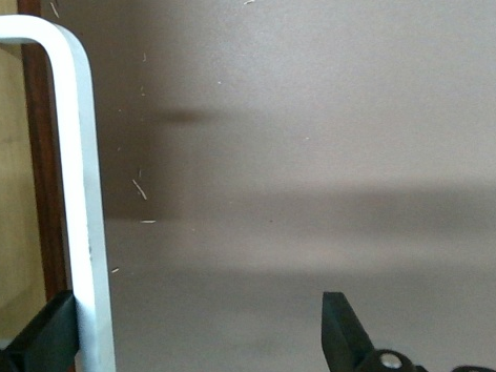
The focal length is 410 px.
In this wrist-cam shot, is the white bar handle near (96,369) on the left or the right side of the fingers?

left

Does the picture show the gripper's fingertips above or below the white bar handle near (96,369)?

above

